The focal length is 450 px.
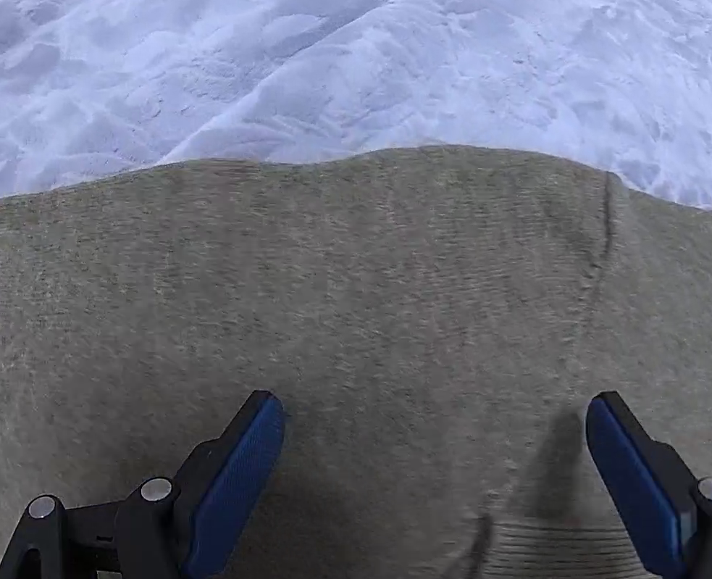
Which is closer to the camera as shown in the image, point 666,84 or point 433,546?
point 433,546

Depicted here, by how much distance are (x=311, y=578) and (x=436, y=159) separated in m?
0.126

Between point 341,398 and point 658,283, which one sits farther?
point 658,283

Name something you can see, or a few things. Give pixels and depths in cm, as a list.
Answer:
- brown knit sweater [370,308]: 11.7 cm

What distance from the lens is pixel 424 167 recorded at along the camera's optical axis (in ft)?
0.436

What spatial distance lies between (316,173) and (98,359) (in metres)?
0.083

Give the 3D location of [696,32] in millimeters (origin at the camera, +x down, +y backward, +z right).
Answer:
(-203, -225, 255)

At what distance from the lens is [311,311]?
0.114 metres

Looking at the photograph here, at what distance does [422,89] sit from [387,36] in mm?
30

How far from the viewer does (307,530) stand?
99 millimetres

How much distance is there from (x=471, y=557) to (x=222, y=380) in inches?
3.07

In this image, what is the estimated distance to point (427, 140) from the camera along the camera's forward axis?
14.6cm

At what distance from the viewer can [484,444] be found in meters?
0.109

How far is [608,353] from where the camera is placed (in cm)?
12.3

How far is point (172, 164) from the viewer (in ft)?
0.405

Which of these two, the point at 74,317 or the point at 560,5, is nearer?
the point at 74,317

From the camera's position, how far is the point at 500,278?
0.127m

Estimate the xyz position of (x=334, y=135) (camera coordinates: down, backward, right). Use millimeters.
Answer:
(-51, -142, -8)
